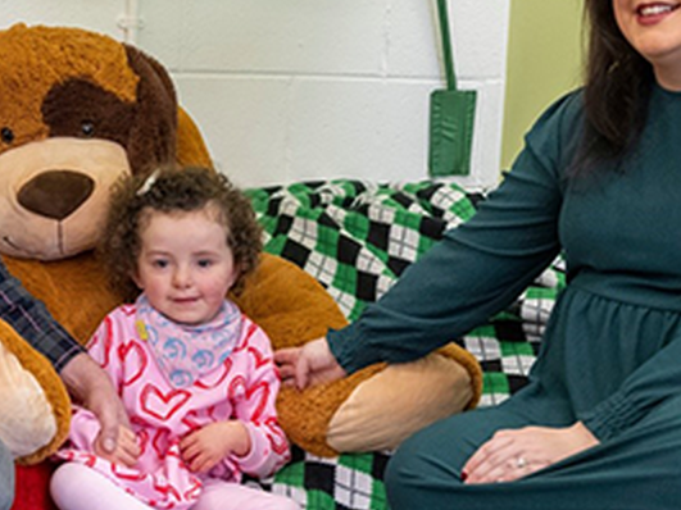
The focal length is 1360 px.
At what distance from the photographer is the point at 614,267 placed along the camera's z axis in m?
1.55

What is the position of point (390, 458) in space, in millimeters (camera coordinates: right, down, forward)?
(63, 260, 1757)

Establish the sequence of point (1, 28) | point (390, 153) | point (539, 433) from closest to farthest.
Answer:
point (539, 433)
point (1, 28)
point (390, 153)

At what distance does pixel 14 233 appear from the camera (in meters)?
1.86

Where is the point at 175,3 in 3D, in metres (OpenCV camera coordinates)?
(-0.29, -0.44, 2.35)

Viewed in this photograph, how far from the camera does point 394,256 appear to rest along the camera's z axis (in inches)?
81.7

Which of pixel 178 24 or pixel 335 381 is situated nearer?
pixel 335 381

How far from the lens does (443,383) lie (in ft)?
5.94

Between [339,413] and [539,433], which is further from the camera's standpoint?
[339,413]

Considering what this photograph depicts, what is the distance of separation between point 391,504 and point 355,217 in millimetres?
646

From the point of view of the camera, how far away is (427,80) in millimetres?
2637

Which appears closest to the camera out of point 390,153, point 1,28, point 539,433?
point 539,433

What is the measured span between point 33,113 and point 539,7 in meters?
1.32

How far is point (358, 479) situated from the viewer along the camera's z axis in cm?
183

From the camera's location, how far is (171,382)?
1792 millimetres

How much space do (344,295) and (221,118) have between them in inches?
19.8

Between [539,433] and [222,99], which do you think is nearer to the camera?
[539,433]

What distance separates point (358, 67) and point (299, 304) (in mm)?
731

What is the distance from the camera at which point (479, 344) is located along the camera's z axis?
2009 mm

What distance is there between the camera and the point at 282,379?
185 centimetres

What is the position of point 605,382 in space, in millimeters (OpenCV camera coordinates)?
(287, 140, 1531)

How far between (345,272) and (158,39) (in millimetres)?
571

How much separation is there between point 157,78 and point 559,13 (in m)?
1.13
